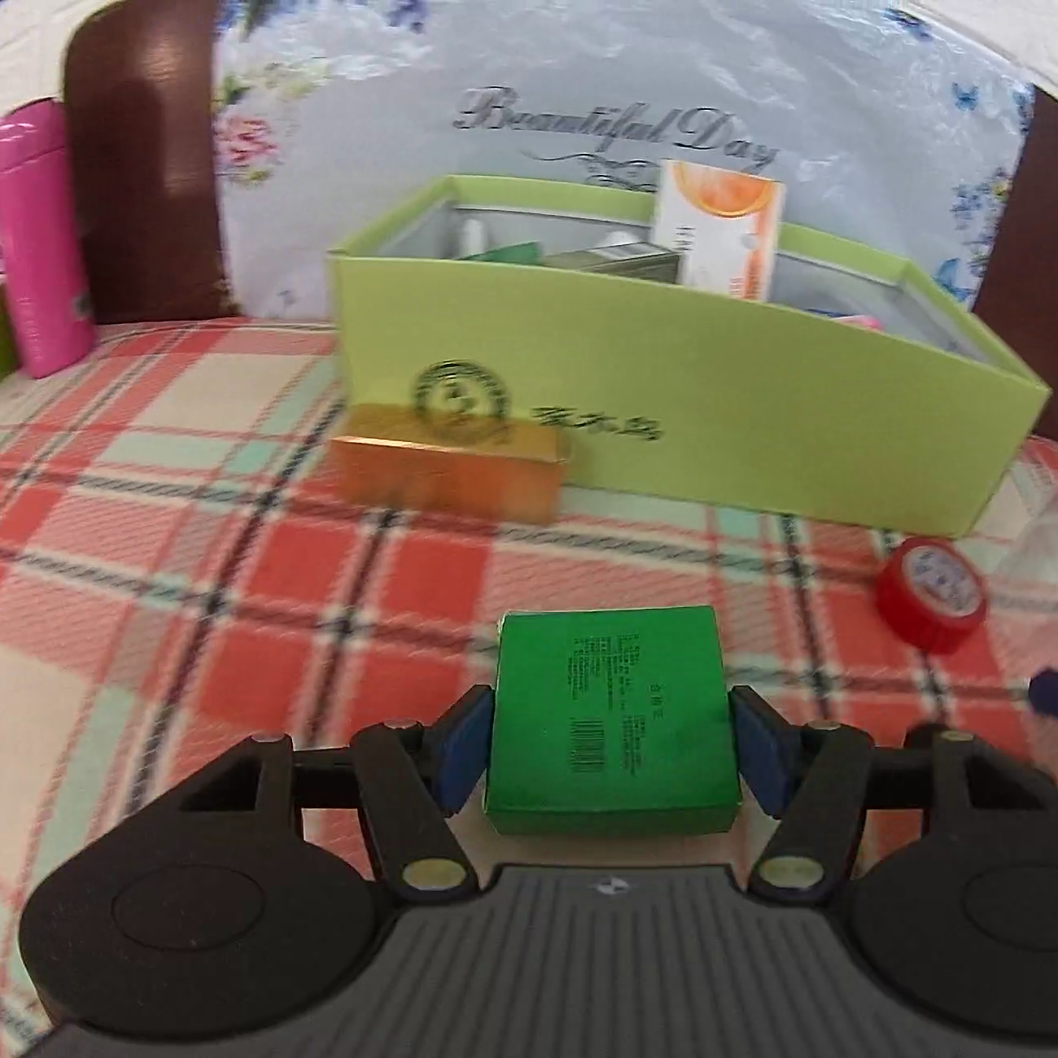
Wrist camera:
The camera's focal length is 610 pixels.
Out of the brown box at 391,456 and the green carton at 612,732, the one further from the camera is the brown box.
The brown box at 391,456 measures 1.4 in across.
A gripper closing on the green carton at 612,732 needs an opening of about 2.1 in.
